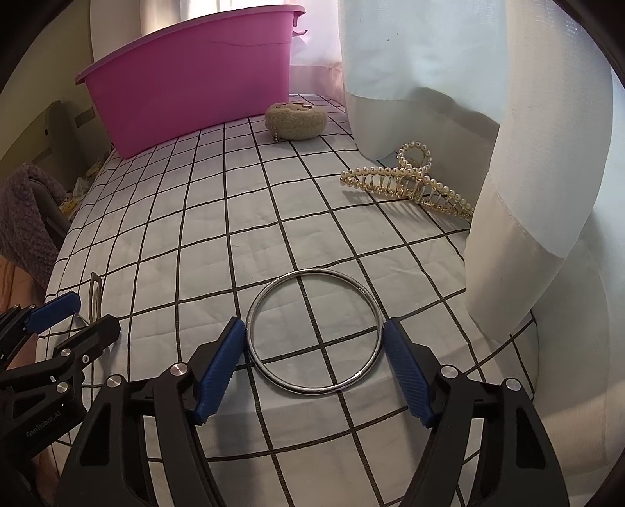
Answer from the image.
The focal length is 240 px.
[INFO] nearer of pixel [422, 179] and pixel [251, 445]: Pixel [251, 445]
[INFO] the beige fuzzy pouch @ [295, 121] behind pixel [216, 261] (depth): 3 in
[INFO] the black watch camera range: No black watch visible
